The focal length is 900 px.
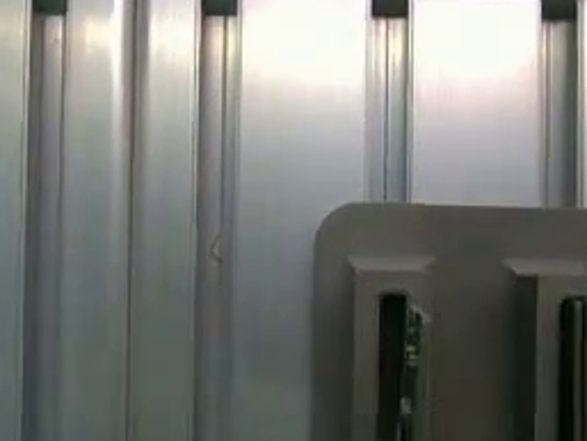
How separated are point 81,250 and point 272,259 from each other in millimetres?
45

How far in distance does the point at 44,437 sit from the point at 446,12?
0.444 feet

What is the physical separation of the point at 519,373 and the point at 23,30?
0.14 metres

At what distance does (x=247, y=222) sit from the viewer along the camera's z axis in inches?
8.19

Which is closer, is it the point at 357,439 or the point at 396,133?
the point at 357,439

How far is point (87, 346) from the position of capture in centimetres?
21.0

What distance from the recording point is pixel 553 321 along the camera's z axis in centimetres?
17.4

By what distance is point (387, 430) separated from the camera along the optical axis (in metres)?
0.18

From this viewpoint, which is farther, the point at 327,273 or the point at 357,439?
the point at 327,273

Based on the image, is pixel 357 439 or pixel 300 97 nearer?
pixel 357 439

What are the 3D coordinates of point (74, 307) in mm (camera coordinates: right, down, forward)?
(-50, 20, 211)

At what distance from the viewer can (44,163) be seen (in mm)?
214

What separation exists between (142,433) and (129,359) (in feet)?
0.06

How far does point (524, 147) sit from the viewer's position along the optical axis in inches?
8.07

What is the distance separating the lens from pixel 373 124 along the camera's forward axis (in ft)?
0.69

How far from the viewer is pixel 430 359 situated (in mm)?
193

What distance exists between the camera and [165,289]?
21.0 cm

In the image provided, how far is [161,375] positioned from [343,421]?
4.4 cm

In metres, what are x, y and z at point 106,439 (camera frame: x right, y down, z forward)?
(-0.043, 0.050, 0.208)

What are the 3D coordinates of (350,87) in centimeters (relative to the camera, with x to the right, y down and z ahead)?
(1.3, -3.1, 20.9)

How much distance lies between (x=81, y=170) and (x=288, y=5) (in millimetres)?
62
